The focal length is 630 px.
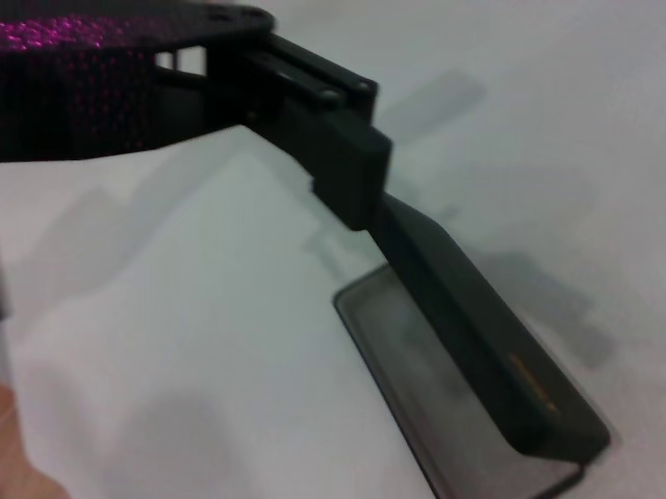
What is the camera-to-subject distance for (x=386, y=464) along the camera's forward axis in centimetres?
30.8

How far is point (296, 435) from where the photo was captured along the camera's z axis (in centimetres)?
33.4

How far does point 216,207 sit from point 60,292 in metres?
0.129

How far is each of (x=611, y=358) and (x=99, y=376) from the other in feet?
0.988

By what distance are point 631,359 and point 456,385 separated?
8.2 cm

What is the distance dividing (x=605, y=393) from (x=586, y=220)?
10.2 centimetres

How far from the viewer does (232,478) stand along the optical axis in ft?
1.088

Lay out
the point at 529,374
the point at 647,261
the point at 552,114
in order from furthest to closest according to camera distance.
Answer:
the point at 552,114 > the point at 647,261 > the point at 529,374

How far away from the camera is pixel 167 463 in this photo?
350 millimetres

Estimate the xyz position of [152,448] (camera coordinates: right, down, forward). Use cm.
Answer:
(-10.6, 11.2, 35.9)

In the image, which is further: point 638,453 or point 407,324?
point 407,324

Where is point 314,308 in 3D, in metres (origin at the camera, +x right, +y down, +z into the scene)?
(-0.015, 0.034, 0.378)

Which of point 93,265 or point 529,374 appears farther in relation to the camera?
point 93,265

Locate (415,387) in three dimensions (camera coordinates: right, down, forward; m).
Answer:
(0.039, 0.070, 0.324)

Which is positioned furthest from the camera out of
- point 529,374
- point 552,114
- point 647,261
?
point 552,114

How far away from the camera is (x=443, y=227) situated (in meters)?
0.382

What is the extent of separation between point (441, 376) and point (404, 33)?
0.994ft

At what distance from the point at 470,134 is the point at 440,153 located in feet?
0.078

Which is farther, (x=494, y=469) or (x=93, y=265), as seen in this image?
(x=93, y=265)

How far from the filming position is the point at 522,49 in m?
0.451

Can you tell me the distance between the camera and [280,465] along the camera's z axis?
327mm

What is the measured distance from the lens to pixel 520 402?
0.759 ft

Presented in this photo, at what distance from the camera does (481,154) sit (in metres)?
0.406
